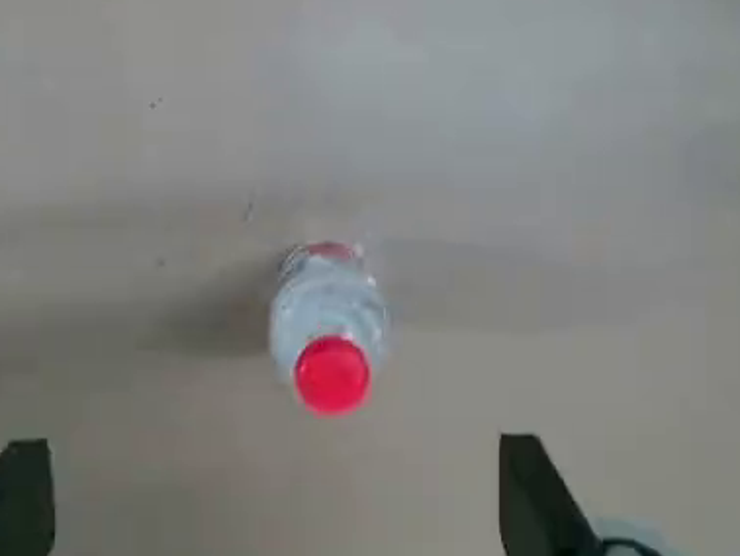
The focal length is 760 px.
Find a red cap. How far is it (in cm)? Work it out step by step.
Position in the image: (331, 369)
Edges: (331, 335), (331, 414)
Size in pixels = 414 - 335 = 79 px
Physical size: about 3.2 cm
Depth = focal length * physical size / size in pixels = 760 * 3.2 / 79 = 30.8 cm
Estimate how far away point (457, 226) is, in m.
0.521
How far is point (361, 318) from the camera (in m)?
0.349
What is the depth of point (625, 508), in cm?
53.4
